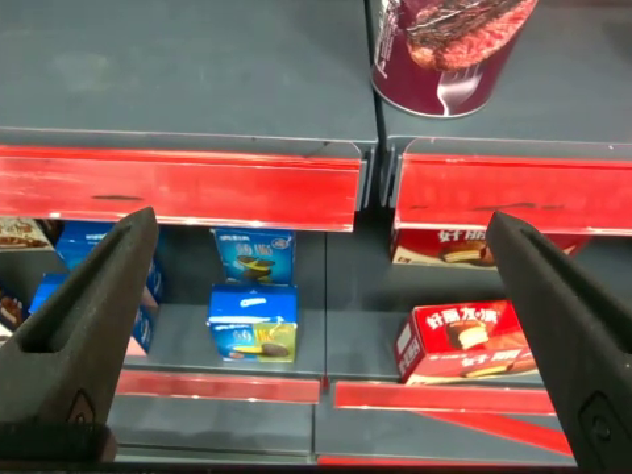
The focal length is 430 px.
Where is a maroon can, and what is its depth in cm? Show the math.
Position in the image: (447, 38)
Opposite edges: (375, 58), (506, 58)
Apparent span = 506 - 375 = 131 px
True span ~ 5.9 cm
Depth = focal length * true span / apparent span = 430 * 5.9 / 131 = 19.4 cm
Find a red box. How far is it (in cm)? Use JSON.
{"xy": [461, 342], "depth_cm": 44.6}
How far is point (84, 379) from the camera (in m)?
0.079
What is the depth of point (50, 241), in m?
0.584
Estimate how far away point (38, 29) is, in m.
0.266
